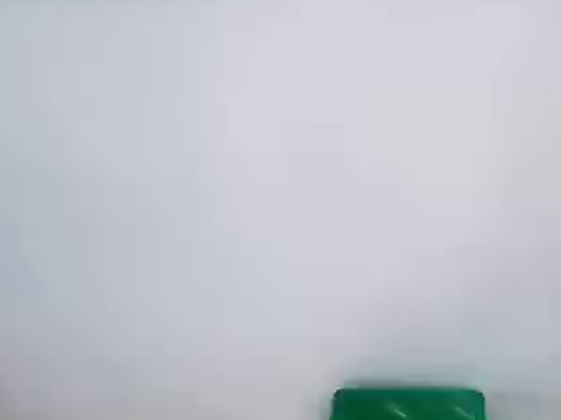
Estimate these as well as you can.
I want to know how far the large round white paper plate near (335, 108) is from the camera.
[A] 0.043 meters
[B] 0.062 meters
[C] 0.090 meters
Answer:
C
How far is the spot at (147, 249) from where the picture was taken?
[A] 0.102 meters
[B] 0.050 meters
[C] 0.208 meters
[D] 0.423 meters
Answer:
A
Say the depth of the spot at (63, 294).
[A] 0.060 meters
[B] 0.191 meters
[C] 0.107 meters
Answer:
C
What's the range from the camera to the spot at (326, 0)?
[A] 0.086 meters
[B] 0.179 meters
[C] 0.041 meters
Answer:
A
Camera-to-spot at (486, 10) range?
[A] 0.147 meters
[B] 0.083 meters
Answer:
B
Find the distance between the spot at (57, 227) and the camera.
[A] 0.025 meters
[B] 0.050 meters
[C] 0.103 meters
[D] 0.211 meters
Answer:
C
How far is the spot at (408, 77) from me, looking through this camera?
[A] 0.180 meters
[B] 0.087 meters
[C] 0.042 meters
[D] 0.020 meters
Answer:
B
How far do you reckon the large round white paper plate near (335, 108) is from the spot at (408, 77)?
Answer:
0.011 meters
